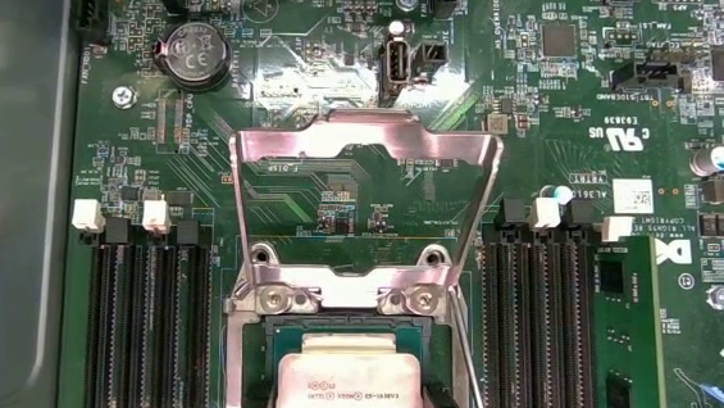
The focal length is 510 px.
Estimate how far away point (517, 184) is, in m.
0.167
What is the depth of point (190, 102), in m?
0.169
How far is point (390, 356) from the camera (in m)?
0.149
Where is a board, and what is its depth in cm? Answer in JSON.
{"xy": [532, 51], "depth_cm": 17.2}
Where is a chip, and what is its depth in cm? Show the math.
Location: (558, 34)
Edges: (559, 23), (559, 57)
Size in pixels = 57 - 23 = 34 px
True size ≈ 1.2 cm
Depth = focal length · true size / size in pixels = 510 · 1.2 / 34 = 18.0 cm
